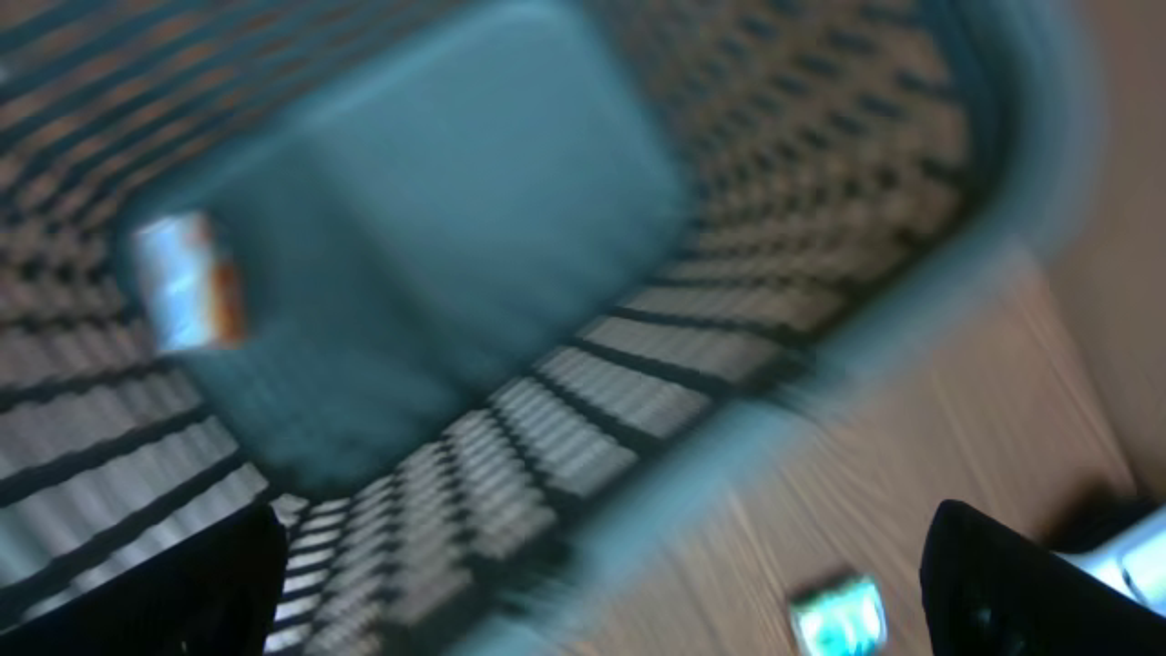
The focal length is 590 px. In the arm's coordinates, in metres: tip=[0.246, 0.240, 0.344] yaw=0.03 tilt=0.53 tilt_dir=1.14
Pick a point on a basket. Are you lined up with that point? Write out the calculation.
Basket: at (675, 172)
Where the gripper would land: (463, 384)
Gap right in the picture ≈ 0.152 m
Gap up in the picture ≈ 0.159 m
Picture right, in the arm's axes = (cos(yaw), sin(yaw)) = (cos(0.03), sin(0.03)) = (1.000, 0.030)
Picture up, in the arm's axes = (-sin(yaw), cos(yaw)) = (-0.030, 1.000)
Move = gap right × picture right + gap up × picture up = 0.152 × (1.000, 0.030) + 0.159 × (-0.030, 1.000) = (0.147, 0.164) m
Goal = tip + move = (0.246, 0.240) + (0.147, 0.164) = (0.393, 0.404) m
Distance to move = √(0.147² + 0.164²) = 0.220 m
Lined up (within 0.02 m)? 0.220 ≥ 0.02, so no
